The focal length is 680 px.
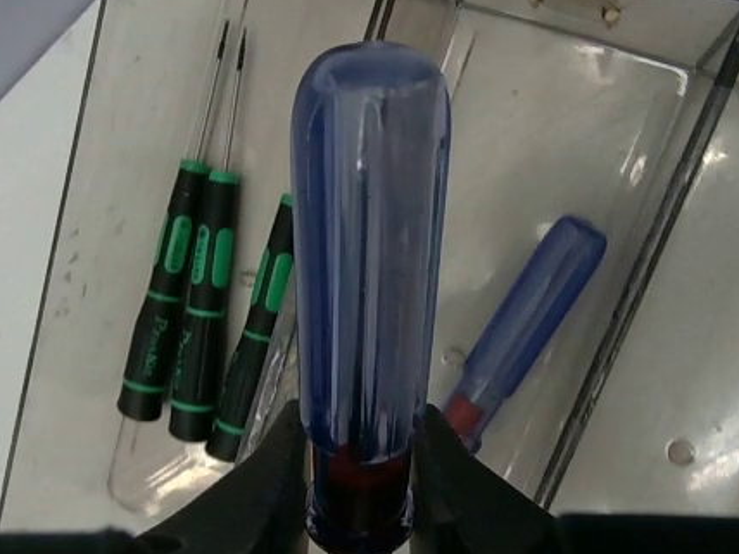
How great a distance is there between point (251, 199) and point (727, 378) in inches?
6.71

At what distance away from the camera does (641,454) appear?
21.8cm

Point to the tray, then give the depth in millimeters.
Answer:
(401, 0), 175 millimeters

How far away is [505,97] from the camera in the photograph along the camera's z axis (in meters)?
0.222

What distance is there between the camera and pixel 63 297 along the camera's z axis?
216mm

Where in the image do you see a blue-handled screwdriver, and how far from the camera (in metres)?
(361,242), 0.089 metres

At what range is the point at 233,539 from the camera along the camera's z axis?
0.077m

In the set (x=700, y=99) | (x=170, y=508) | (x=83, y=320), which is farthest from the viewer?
(x=170, y=508)

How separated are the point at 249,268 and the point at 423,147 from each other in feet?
0.563

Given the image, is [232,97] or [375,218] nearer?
[375,218]

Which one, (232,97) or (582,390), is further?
(232,97)

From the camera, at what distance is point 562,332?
222 mm

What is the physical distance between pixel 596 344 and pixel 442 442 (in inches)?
4.69

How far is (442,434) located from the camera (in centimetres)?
12.2

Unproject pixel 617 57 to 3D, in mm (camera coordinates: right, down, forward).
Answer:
(76, -67, 211)

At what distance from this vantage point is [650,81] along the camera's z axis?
0.209 m

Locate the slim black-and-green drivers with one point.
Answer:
(194, 302)

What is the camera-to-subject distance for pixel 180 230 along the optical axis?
24.6 centimetres

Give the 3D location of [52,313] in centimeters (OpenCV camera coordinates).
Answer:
(-10.0, 1.2, 21.3)

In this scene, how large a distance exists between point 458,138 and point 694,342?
0.099 m
